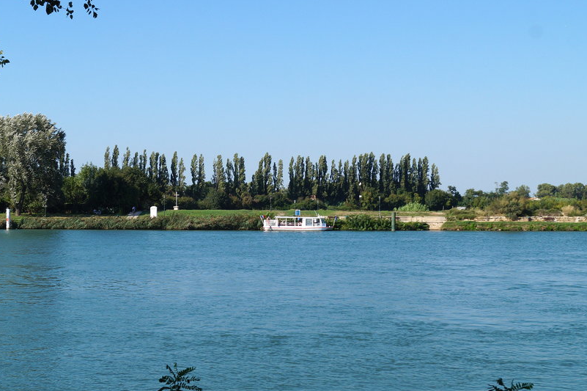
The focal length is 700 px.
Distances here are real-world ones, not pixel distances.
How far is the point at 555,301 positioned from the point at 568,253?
110 ft

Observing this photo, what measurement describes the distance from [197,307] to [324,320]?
4923 mm

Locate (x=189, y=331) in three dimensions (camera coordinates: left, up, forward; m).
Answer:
(2.84, -3.71, 18.94)

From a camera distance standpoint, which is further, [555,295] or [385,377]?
[555,295]

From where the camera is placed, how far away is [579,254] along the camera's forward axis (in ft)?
184

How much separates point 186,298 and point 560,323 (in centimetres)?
1323

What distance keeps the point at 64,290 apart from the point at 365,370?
58.6ft

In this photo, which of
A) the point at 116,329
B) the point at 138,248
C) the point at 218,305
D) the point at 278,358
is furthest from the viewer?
the point at 138,248

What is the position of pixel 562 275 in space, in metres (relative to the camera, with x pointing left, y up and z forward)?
(-14.55, -4.32, 38.11)

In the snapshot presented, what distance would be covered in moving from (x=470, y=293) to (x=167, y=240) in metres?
49.8

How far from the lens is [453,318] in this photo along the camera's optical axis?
22.3m

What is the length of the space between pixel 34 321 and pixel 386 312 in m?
11.1

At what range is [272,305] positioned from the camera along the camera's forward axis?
24542mm

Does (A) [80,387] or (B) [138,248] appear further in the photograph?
(B) [138,248]

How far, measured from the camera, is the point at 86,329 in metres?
19.4

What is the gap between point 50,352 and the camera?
16409mm

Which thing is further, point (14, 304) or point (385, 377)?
point (14, 304)

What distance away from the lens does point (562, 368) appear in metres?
15.3

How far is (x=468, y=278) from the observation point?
1409 inches

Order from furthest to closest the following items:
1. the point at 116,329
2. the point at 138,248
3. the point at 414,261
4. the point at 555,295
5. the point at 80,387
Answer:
the point at 138,248 → the point at 414,261 → the point at 555,295 → the point at 116,329 → the point at 80,387

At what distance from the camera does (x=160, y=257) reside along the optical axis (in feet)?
160

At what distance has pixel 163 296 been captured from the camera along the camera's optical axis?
27193mm

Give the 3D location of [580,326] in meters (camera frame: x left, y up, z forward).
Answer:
(-8.47, -3.88, 20.86)
